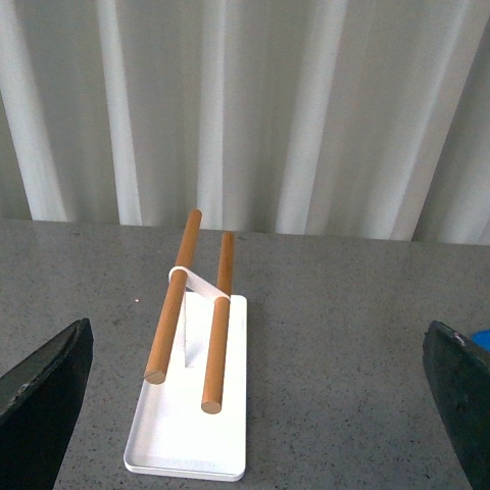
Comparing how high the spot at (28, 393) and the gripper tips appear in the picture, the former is lower.
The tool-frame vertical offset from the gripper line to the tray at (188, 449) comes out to 0.266m down.
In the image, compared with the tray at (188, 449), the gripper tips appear higher.
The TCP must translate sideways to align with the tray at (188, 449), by 0.034m left.
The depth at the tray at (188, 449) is 0.362m.
